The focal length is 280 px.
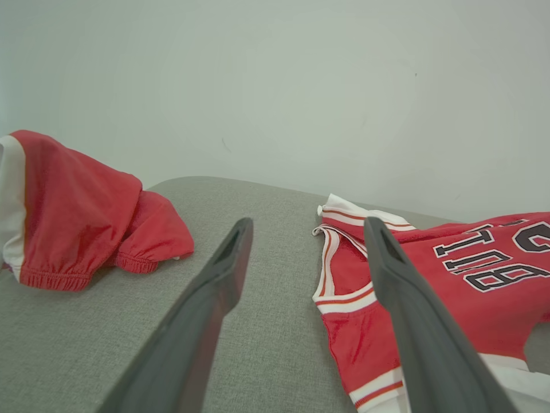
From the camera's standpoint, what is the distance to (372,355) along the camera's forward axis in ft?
0.659

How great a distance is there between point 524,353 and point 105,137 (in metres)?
0.843

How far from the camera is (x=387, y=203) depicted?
0.631m

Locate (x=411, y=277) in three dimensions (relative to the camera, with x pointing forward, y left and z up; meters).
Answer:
(0.072, -0.036, -0.019)

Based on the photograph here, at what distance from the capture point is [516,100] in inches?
19.57

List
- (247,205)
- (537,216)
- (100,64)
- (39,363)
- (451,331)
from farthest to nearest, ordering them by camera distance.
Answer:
(100,64)
(247,205)
(537,216)
(39,363)
(451,331)

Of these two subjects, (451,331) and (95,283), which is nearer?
(451,331)

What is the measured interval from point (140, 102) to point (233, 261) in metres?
0.686

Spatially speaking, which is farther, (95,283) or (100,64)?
(100,64)

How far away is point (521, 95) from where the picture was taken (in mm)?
492

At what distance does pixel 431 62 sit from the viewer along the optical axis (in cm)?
50.5

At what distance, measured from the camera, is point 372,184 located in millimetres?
621

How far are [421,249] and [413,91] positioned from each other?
15.19 inches

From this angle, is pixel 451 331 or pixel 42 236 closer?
pixel 451 331

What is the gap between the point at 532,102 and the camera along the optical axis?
0.492 meters

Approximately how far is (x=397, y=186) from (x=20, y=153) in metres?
0.612

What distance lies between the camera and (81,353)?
0.702ft

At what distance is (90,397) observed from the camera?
0.624ft

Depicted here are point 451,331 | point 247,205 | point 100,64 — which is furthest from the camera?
point 100,64

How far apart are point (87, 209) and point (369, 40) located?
540 millimetres

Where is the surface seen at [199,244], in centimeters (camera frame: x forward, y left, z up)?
(32.1, 8.4, -4.1)

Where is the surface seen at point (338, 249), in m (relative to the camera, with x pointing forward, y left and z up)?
(0.319, -0.073, -0.050)

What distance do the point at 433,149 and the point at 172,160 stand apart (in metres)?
0.599
